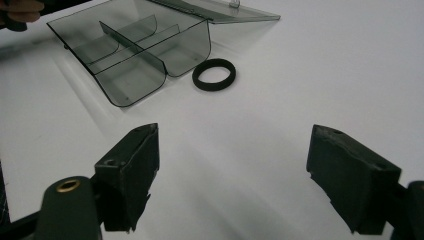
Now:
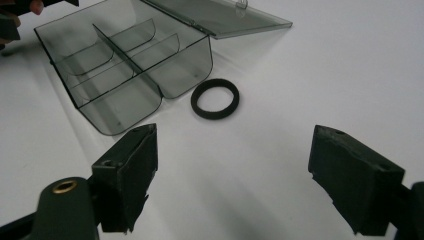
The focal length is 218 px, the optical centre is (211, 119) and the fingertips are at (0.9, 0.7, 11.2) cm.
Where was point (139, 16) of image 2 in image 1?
[142, 14]
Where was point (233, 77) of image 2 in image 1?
[229, 58]
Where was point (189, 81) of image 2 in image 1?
[189, 63]
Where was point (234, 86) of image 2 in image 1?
[231, 64]
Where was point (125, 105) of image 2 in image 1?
[132, 83]
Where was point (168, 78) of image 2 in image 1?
[170, 60]
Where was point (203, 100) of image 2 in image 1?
[203, 76]
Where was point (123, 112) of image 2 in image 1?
[130, 89]
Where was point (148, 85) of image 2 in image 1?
[152, 66]
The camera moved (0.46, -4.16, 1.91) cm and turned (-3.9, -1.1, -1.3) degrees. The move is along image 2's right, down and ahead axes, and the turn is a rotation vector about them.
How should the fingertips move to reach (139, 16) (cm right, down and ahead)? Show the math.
Match in image 1: (142, 14)
Lens distortion: small
With the camera's turn undone = (142, 14) rotated by (3.9, 1.1, 1.3) degrees = (147, -6)
Disparity in y = -6 - 16 = -22 px
Pixels from centre = -6 - 119 = -125 px
Depth = (focal length * move down - pixels from centre * move ahead) / disparity = (218 * (-4.16) - (-125) * 1.91) / (-22) = (-906.88 - (-238.75)) / (-22) = -668.13 / (-22) = 30.4 cm
Right of the camera = (x - centre x) * depth / focal length = (139 - 211) * 30.4 / 218 = -10.0 cm
Down from the camera = (y - centre y) * depth / focal length = (16 - 119) * 30.4 / 218 = -14.4 cm
Offset = (right, down, depth) - fingertips = (-10.0, -14.4, 30.4) - (0.9, 0.7, 11.2) = (-10.9, -15.1, 19.2) cm
Between the fingers? no
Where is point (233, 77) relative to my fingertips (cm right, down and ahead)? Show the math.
Match in image 1: (229, 58)
Lens distortion: small
With the camera's turn undone = (229, 58) rotated by (3.9, 1.1, 1.3) degrees = (235, 42)
Disparity in y = 42 - 77 = -35 px
Pixels from centre = 42 - 119 = -77 px
Depth = (focal length * move down - pixels from centre * move ahead) / disparity = (218 * (-4.16) - (-77) * 1.91) / (-35) = (-906.88 - (-147.07)) / (-35) = -759.81 / (-35) = 21.7 cm
Right of the camera = (x - centre x) * depth / focal length = (233 - 211) * 21.7 / 218 = 2.2 cm
Down from the camera = (y - centre y) * depth / focal length = (77 - 119) * 21.7 / 218 = -4.2 cm
Offset = (right, down, depth) - fingertips = (2.2, -4.2, 21.7) - (0.9, 0.7, 11.2) = (1.3, -4.9, 10.5) cm
Between the fingers? no
